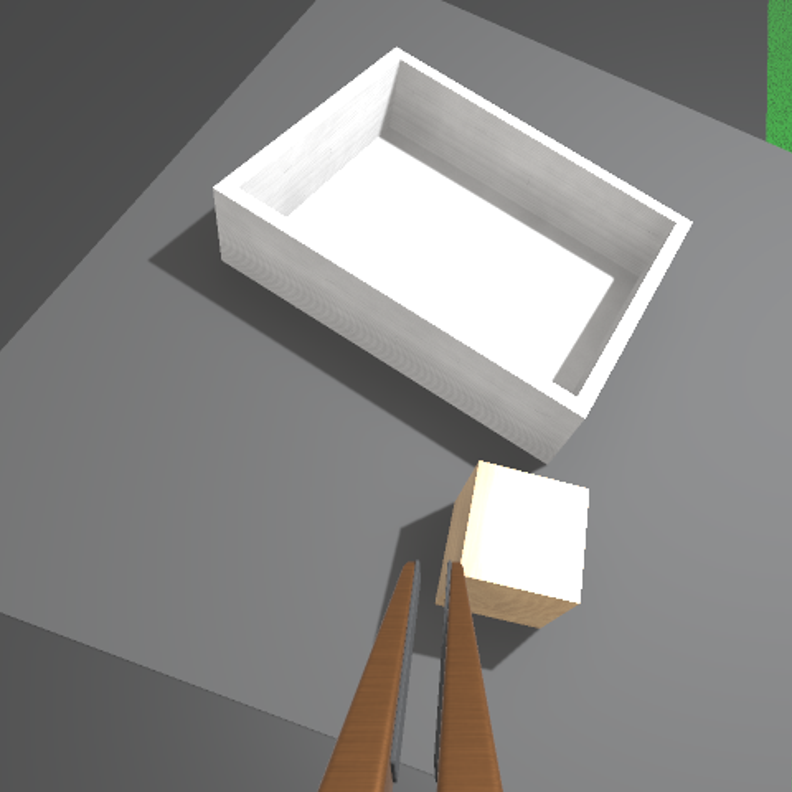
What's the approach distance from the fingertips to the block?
about 106 mm
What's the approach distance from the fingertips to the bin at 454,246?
about 294 mm
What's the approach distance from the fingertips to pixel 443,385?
about 201 mm
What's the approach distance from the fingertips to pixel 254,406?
about 180 mm
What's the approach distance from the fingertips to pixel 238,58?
about 392 mm
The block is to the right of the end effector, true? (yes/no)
yes
